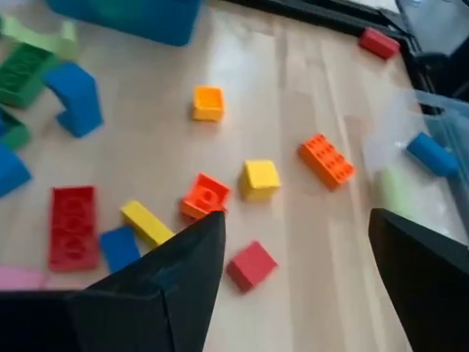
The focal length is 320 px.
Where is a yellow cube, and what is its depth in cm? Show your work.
Position in the image: (261, 176)
Edge pixels: (258, 161), (260, 202)
Size in the image = √((260 − 258)² + (202 − 161)²) = 41 px
Actual size ≈ 4.4 cm
Depth = focal length × actual size / size in the image = 320 × 4.4 / 41 = 34.3 cm
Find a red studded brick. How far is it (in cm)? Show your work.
Position in the image: (73, 227)
Edge pixels: (74, 187), (74, 271)
Size in the image = 271 − 187 = 84 px
Actual size ≈ 6.7 cm
Depth = focal length × actual size / size in the image = 320 × 6.7 / 84 = 25.5 cm
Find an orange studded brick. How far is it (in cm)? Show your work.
Position in the image: (325, 159)
Edge pixels: (306, 140), (345, 183)
Size in the image = √((345 − 306)² + (183 − 140)²) = 58 px
Actual size ≈ 6.7 cm
Depth = focal length × actual size / size in the image = 320 × 6.7 / 58 = 37.0 cm
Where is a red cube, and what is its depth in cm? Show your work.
Position in the image: (250, 264)
Edge pixels: (232, 281), (268, 252)
Size in the image = √((268 − 232)² + (281 − 252)²) = 46 px
Actual size ≈ 4.1 cm
Depth = focal length × actual size / size in the image = 320 × 4.1 / 46 = 28.5 cm
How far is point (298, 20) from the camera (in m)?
0.528
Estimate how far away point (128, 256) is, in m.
0.255
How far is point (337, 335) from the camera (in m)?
0.285
